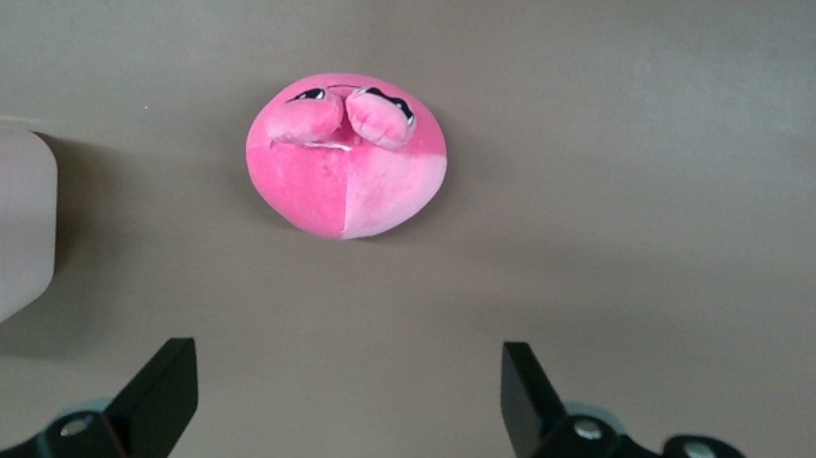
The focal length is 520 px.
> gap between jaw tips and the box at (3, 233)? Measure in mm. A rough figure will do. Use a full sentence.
The distance from the fingertips to the box at (3, 233) is 436mm.
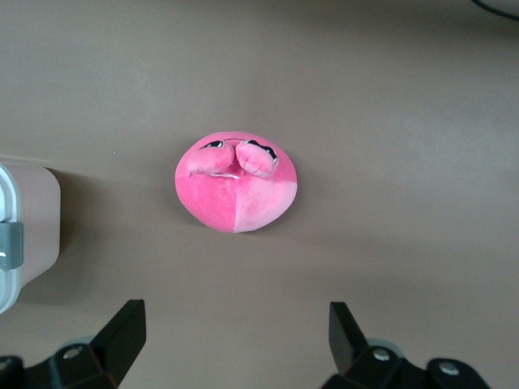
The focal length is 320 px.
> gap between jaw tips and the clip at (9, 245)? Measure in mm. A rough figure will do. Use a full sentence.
The distance from the fingertips to the clip at (9, 245) is 394mm.
